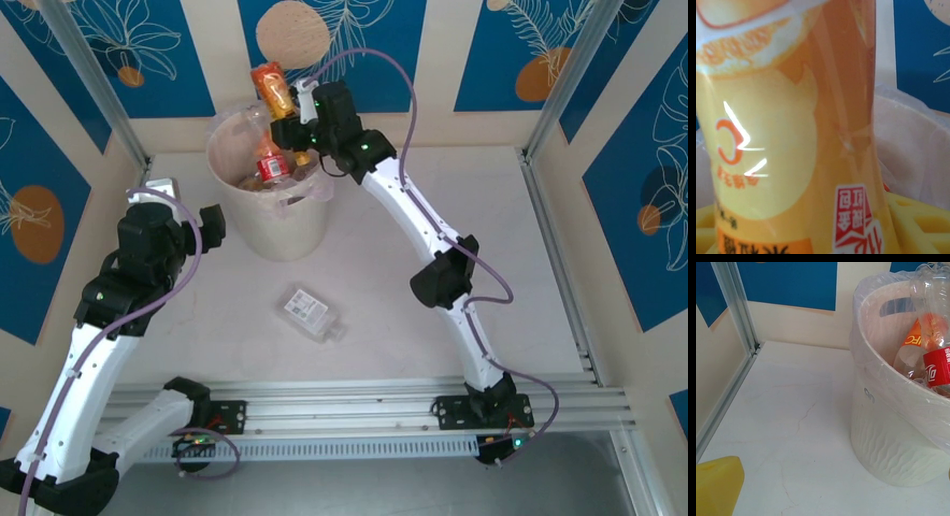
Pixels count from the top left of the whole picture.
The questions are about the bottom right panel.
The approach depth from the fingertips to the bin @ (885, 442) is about 0.163 meters.
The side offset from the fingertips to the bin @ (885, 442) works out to 0.057 meters right.
